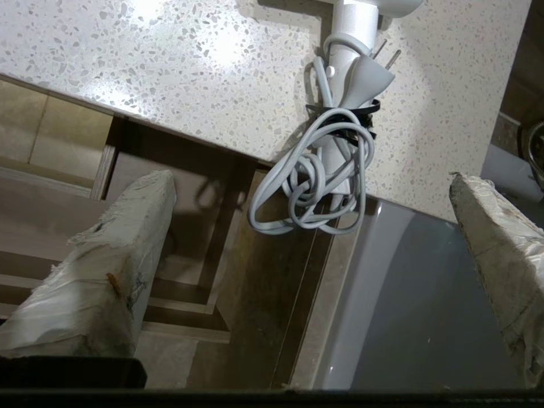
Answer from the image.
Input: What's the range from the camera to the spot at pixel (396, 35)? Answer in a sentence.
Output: That's 30.6 cm.
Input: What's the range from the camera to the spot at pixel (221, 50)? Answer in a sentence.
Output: That's 25.6 cm.
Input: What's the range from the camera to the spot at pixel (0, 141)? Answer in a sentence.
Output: That's 87.8 cm.
